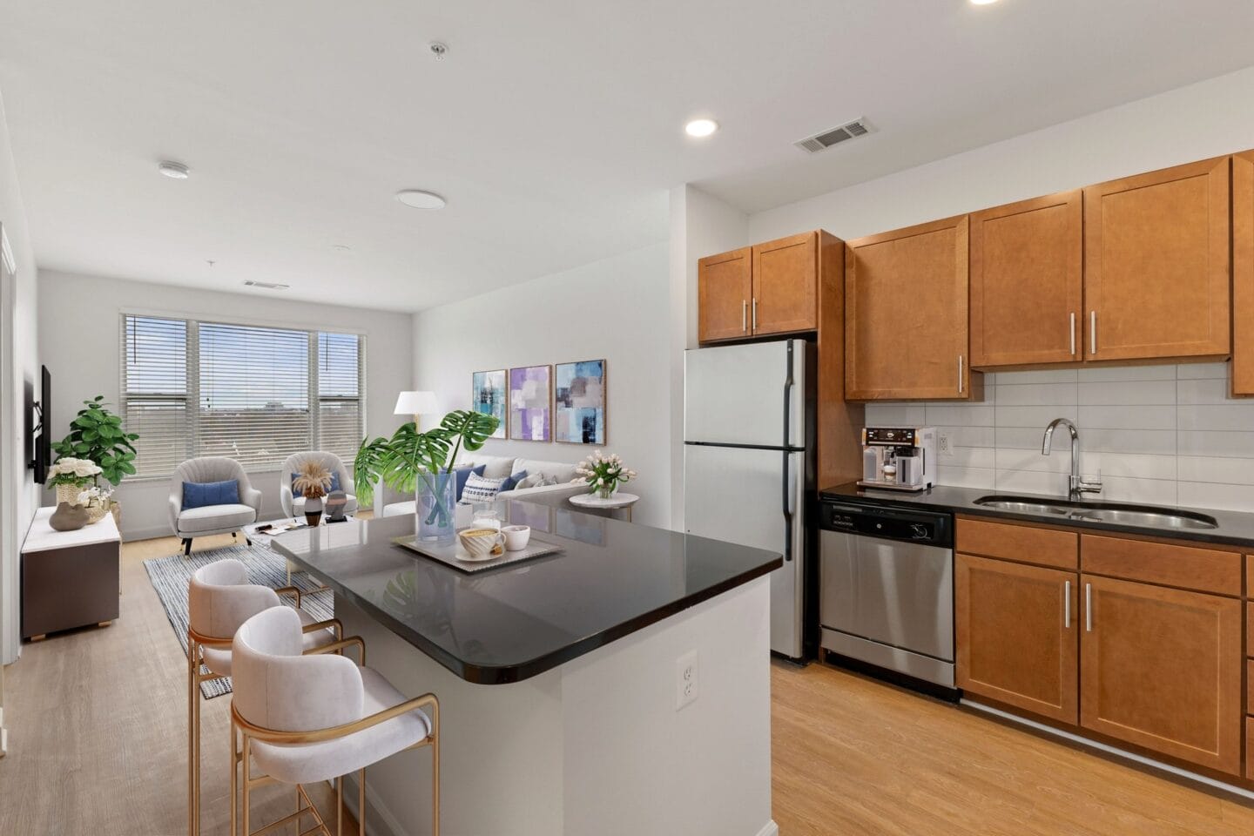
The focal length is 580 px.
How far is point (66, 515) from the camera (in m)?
3.851
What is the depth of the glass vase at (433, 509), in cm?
193.9
